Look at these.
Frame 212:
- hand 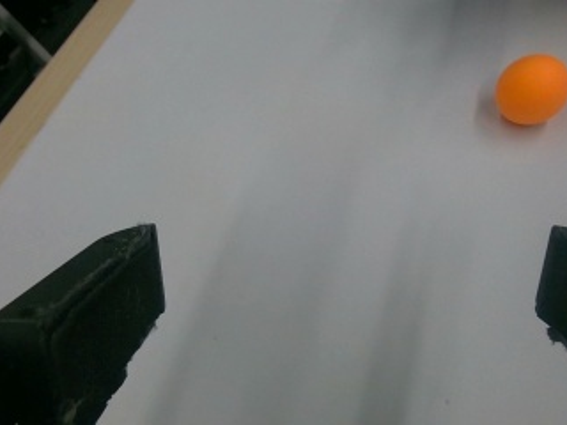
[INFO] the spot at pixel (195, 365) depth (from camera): 22cm
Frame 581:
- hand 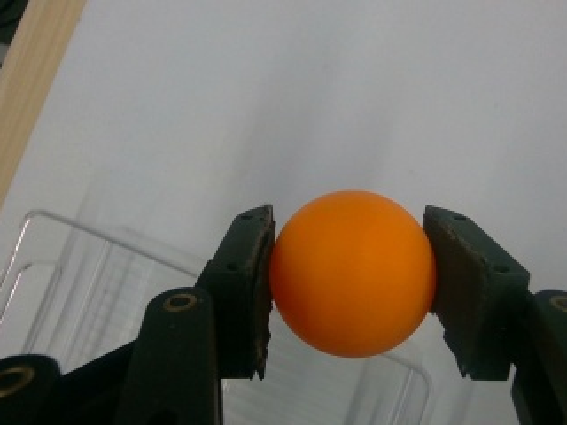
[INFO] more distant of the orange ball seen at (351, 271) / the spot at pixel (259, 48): the spot at pixel (259, 48)
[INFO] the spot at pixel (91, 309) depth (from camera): 32cm
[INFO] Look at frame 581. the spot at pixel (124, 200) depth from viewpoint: 33cm
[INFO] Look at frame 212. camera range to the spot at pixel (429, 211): 22cm
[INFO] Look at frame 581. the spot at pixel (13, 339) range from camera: 34cm
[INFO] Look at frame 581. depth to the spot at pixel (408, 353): 24cm
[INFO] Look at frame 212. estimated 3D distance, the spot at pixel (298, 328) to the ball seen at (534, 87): 19cm
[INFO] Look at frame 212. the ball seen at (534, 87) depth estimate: 20cm
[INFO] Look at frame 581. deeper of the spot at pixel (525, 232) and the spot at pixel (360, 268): the spot at pixel (525, 232)
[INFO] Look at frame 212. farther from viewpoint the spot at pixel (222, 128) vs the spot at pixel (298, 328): the spot at pixel (222, 128)
